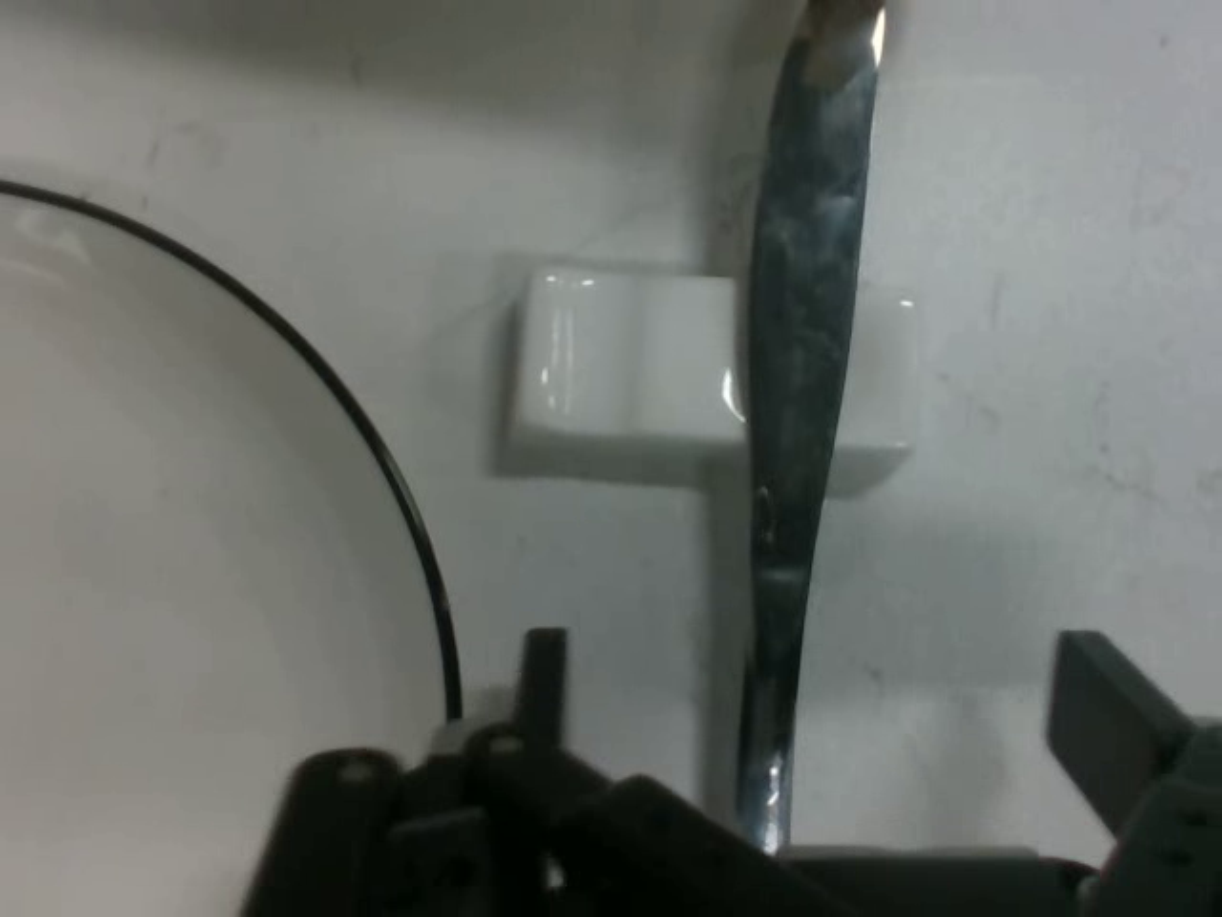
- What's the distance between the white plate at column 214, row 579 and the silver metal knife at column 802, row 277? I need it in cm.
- 11.6cm
